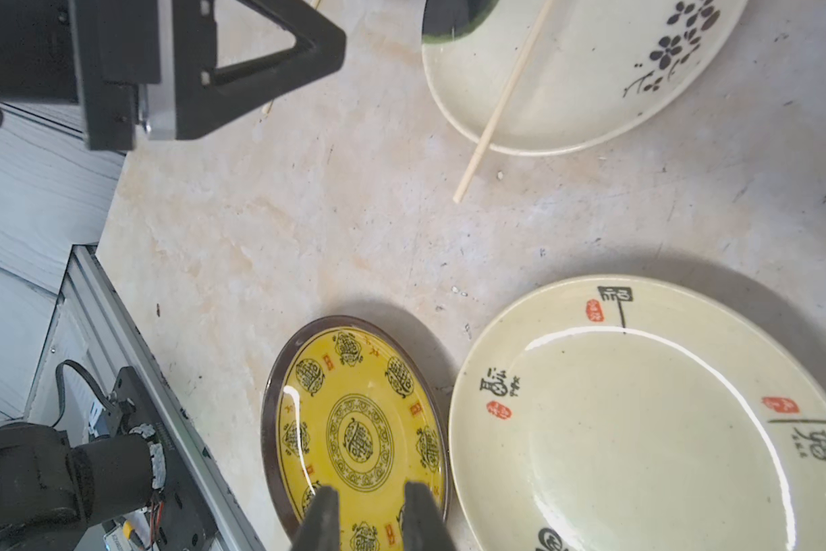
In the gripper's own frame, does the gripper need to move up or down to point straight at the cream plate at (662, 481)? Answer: down
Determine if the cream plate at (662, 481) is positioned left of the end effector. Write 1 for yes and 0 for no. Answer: 0
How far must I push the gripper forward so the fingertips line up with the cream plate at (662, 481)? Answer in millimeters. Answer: 66 mm
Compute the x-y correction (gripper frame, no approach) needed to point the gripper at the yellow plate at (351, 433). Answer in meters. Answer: left 0.016 m, down 0.149 m
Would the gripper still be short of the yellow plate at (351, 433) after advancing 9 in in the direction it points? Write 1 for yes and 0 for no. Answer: 0
